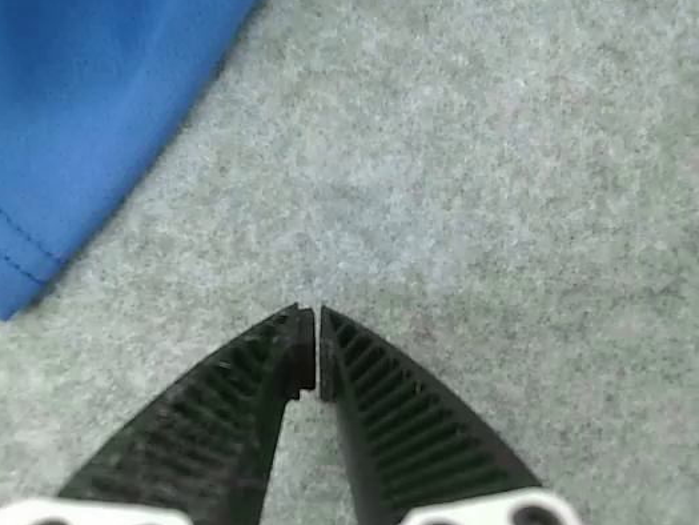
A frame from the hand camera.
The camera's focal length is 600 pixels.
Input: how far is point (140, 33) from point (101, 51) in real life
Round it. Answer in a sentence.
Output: My estimate is 1 centimetre.
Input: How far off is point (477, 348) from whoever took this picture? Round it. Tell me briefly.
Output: Somewhere near 14 centimetres.
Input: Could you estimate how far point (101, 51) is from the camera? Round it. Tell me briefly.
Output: Somewhere near 13 centimetres.
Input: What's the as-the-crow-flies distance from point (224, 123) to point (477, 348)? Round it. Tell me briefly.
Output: Best guess: 8 centimetres.
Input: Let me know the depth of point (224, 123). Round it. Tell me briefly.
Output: 13 centimetres.
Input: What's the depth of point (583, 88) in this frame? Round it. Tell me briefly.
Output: Approximately 14 centimetres.
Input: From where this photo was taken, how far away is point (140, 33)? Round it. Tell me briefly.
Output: Close to 13 centimetres.
